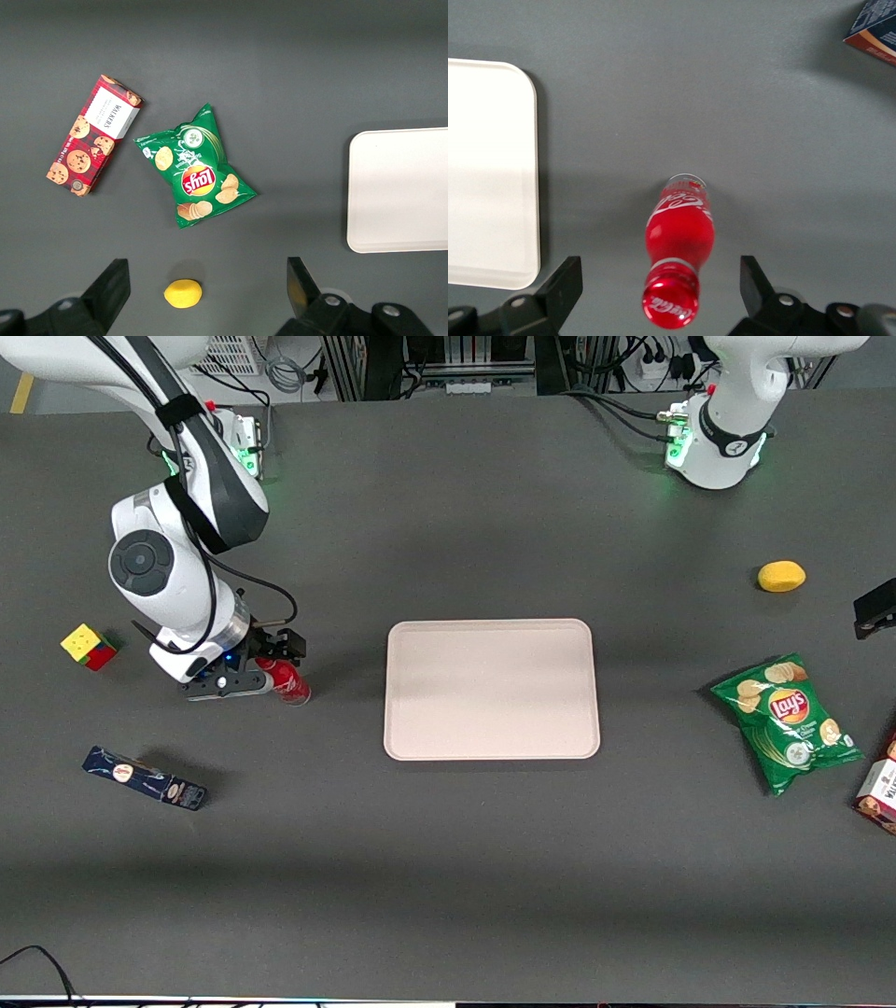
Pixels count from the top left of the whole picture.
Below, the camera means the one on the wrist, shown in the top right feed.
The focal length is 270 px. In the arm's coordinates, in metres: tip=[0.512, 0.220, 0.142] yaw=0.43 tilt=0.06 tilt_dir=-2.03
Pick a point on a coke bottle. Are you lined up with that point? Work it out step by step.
Coke bottle: at (678, 260)
Spot straight below the gripper: (658, 261)
Offset right in the image ≈ 0.012 m
Offset up in the image ≈ 0.005 m
Image right, in the arm's axes = (cos(yaw), sin(yaw)) = (cos(0.43), sin(0.43)) = (0.909, 0.417)
Image up, in the arm's axes = (-sin(yaw), cos(yaw)) = (-0.417, 0.909)
Move = offset right × image right + offset up × image up = 0.012 × (0.909, 0.417) + 0.005 × (-0.417, 0.909) = (0.009, 0.010) m
New position = tip + move = (0.512, 0.220) + (0.009, 0.010) = (0.521, 0.230) m
Length of the move = √(0.009² + 0.010²) = 0.013 m
Lined up (within 0.02 m)? 0.013 < 0.02, so yes
